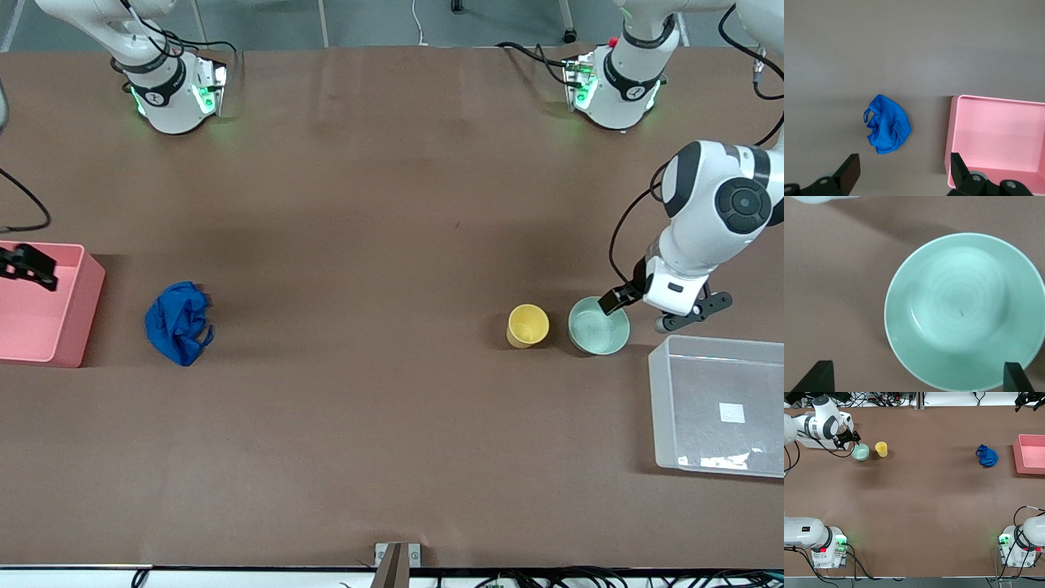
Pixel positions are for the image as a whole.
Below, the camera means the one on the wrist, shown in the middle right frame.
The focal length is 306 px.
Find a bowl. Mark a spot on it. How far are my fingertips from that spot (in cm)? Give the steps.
Where the fingertips would meet: at (918, 381), depth ≈ 16.4 cm
Bowl: at (966, 310), depth ≈ 26.5 cm
Forward = object depth − fingertip depth = 26.5 − 16.4 = 10.1 cm
Right of the fingertips ≈ 3.6 cm
Down from the fingertips ≈ -2.4 cm
Straight-line distance = √(forward² + right² + down²) = √(10.1² + 3.6² + (-2.4)²) = 11.0 cm
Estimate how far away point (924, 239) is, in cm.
25.7
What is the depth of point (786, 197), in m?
0.248
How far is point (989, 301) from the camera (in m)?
0.264
